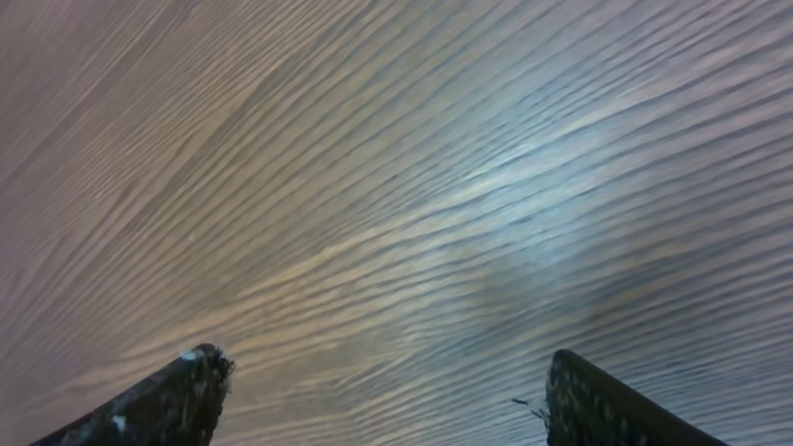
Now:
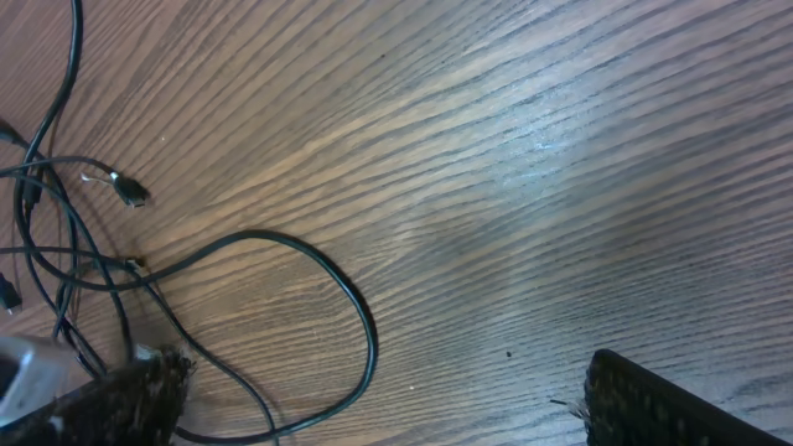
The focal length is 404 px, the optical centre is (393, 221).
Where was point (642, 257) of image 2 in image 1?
[633, 363]
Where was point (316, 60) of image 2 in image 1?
[335, 176]
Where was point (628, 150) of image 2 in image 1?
[612, 266]
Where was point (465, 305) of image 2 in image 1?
[472, 404]
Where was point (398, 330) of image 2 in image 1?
[410, 427]
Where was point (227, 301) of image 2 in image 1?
[242, 393]
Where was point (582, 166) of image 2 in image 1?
[573, 279]
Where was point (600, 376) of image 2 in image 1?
on the gripper
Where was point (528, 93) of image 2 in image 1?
[522, 214]
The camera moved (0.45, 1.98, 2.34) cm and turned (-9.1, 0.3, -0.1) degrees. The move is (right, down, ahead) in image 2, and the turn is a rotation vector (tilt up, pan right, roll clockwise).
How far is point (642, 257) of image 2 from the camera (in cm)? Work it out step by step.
Same point in image 1: (633, 363)
Lens distortion: small
With the camera's turn undone = (633, 363) rotated by (9.1, -0.3, 0.1) degrees = (620, 294)
Parallax in y = 294 - 257 = 37 px
Pixels from centre = 294 - 221 = 73 px
Depth = (focal length · move down - pixels from centre · move ahead) / parallax = (404 · 1.98 - 73 · 2.34) / 37 = (799.92 - 170.82) / 37 = 629.1 / 37 = 17.0 cm
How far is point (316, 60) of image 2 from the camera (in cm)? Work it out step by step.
Same point in image 1: (335, 176)
Lens distortion: small
With the camera's turn undone = (335, 176) rotated by (9.1, -0.3, 0.1) degrees = (331, 109)
Parallax in y = 109 - 60 = 49 px
Pixels from centre = 109 - 221 = -112 px
Depth = (focal length · move down - pixels from centre · move ahead) / parallax = (404 · 1.98 - (-112) · 2.34) / 49 = (799.92 - (-262.08)) / 49 = 1062 / 49 = 21.7 cm
